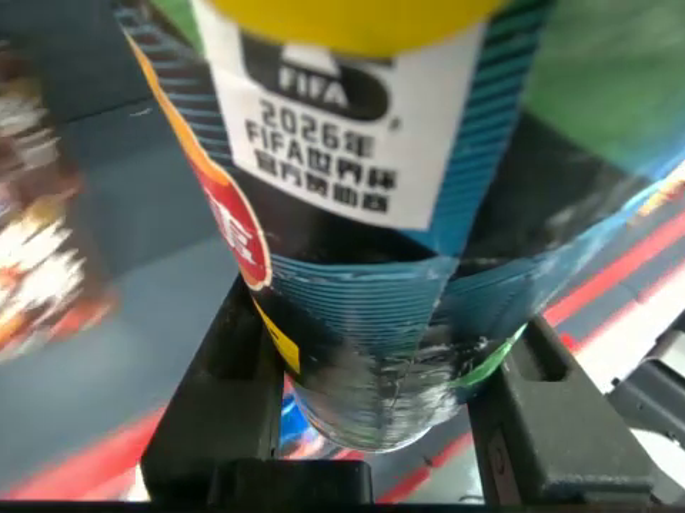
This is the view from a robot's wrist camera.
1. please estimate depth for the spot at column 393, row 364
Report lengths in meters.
0.069m from the camera.
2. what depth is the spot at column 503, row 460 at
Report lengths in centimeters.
About 7.8cm.
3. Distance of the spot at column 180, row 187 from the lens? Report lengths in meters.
0.440m.
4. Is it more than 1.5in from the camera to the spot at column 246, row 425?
yes
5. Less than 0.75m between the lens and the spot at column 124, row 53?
yes
